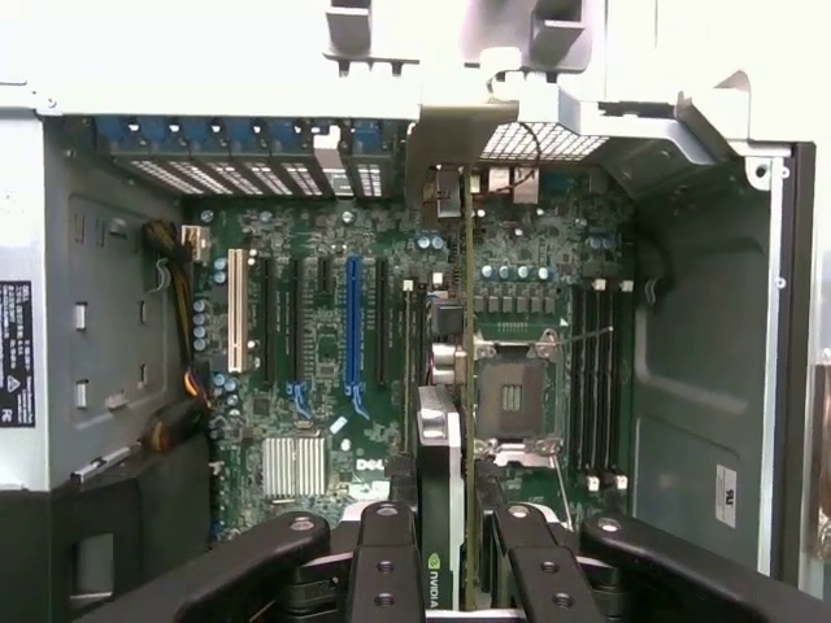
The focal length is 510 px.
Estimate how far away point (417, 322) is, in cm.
36.8
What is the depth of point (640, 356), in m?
0.374
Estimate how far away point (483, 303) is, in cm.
37.3
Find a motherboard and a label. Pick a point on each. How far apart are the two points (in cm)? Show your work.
Motherboard: pixel (318, 291), depth: about 36.5 cm
Label: pixel (725, 476), depth: about 27.5 cm
Gap in the image plane: about 26.0 cm
Depth gap = 36.5 - 27.5 = 9.0 cm
Straight-line distance = sqrt(gap in the image plane^2 + depth gap^2) = sqrt(26.0^2 + 9.0^2) = 27.5 cm
